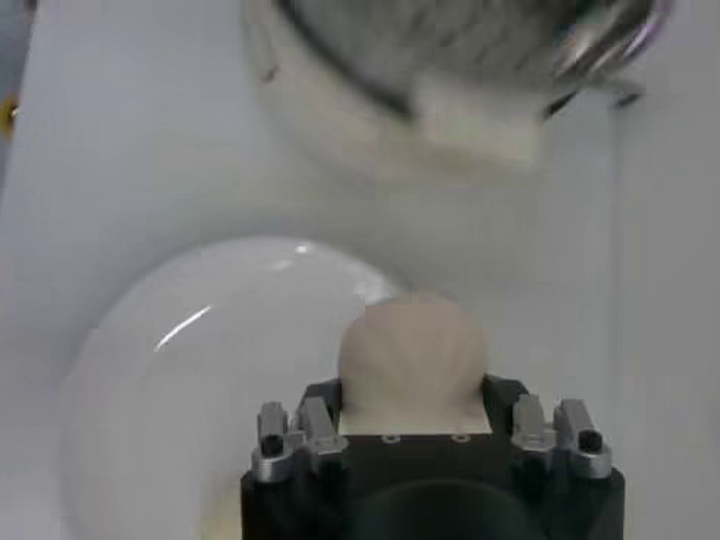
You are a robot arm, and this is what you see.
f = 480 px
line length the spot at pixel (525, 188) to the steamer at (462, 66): 282 millimeters
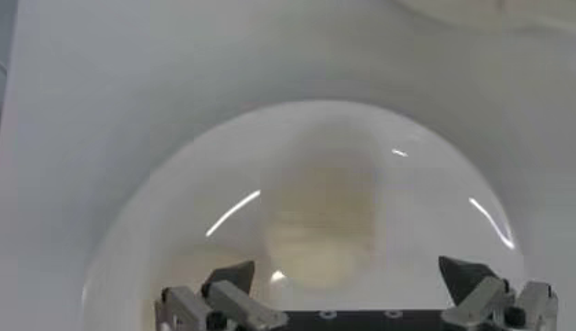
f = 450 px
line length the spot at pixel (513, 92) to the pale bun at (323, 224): 186 millimeters
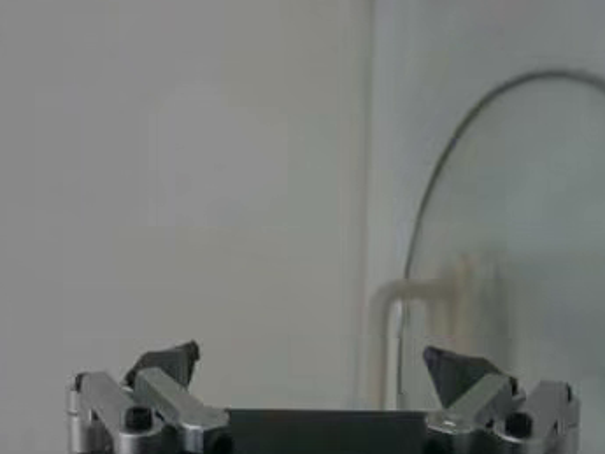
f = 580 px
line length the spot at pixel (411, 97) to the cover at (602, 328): 252 millimeters
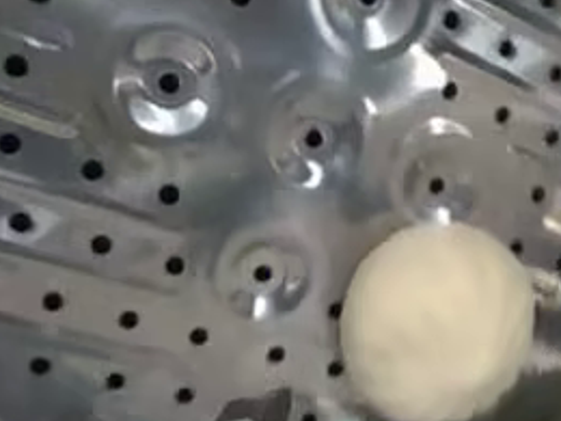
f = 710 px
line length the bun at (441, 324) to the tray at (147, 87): 121 millimeters
